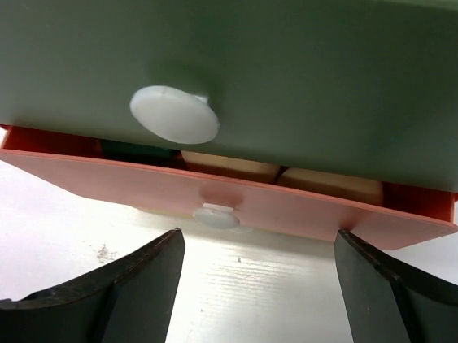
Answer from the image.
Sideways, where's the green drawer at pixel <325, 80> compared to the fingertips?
0.5 inches to the right.

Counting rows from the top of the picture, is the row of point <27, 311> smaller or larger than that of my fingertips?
Larger.

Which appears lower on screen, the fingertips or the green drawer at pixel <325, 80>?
The fingertips.

